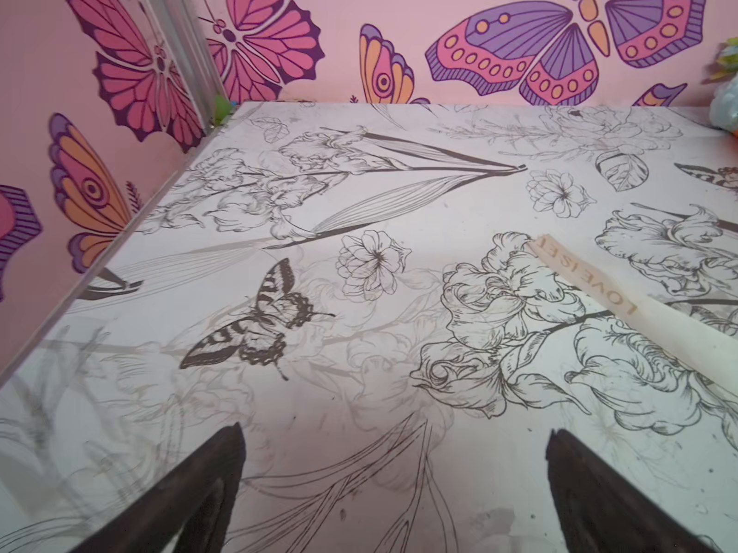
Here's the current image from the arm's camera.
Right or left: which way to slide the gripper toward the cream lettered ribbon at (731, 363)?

Right

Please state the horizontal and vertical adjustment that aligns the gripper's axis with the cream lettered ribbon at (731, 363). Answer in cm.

Right: 18.3 cm, down: 2.8 cm

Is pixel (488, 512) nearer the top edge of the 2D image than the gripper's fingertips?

No

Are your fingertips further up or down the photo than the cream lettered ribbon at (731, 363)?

Down

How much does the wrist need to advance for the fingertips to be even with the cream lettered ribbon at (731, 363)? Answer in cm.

6.3 cm

